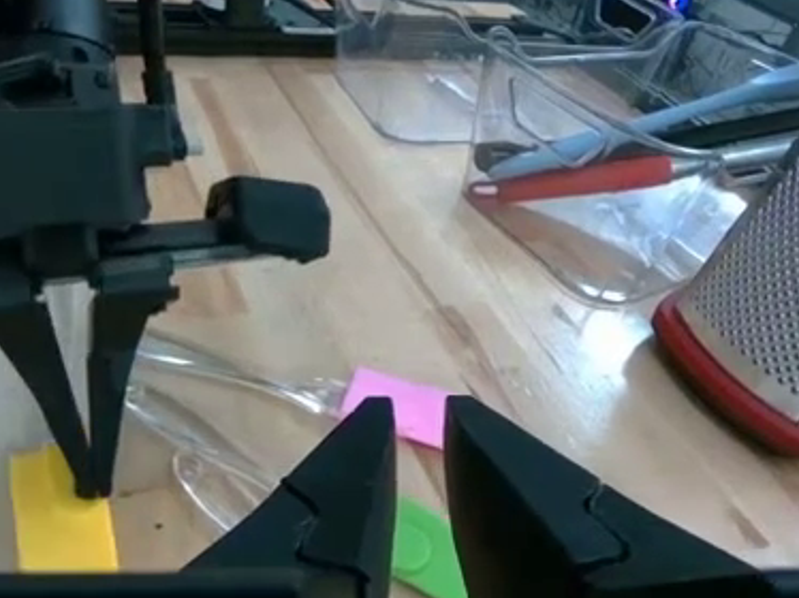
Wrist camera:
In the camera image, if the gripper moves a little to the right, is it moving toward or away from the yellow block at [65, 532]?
Away from.

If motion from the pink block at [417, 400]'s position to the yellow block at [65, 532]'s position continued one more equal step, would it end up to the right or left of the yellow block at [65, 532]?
Left.

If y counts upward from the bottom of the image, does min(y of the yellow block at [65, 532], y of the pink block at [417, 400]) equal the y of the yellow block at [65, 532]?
Yes.

